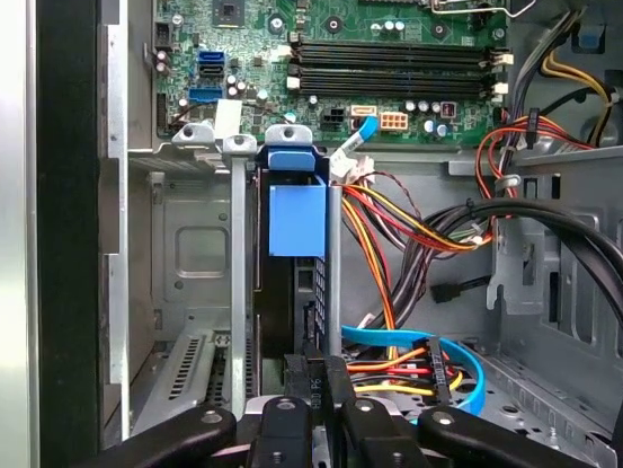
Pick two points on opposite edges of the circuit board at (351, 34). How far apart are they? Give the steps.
True span ≈ 24.4 cm
Edges: (156, 31), (505, 37)
Span in the image = sqrt((505 - 156)^2 + (37 - 31)^2) = 349 px
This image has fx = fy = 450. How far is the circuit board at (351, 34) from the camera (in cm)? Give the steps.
Depth = focal length * true span / span in the image = 450 * 24.4 / 349 = 31.5 cm
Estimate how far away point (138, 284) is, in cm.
26.9
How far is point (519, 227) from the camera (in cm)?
27.8
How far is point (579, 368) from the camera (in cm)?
24.9
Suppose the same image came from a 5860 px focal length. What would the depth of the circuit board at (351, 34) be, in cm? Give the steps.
Depth = focal length * true span / span in the image = 5860 * 24.4 / 349 = 409.7 cm
